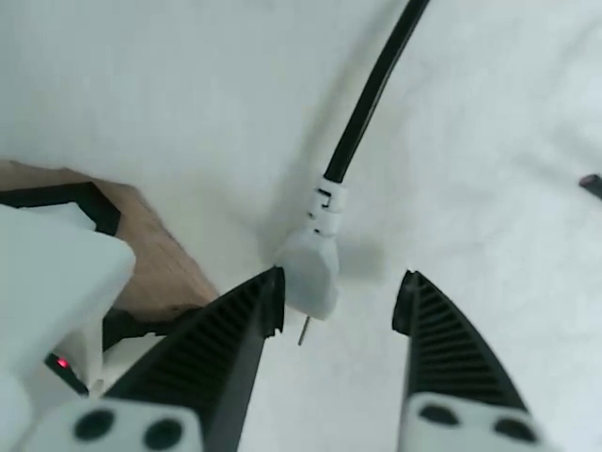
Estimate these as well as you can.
Distance from camera to the spot at (164, 80): does it exceed 200 mm? (Y/N) Answer: N.
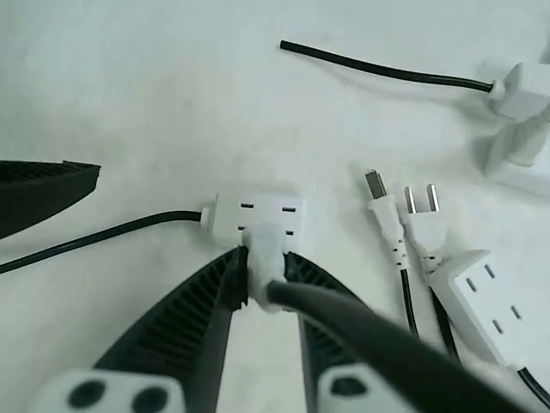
Distance from camera to the spot at (532, 118): does it exceed 450 mm? (Y/N) Answer: N.
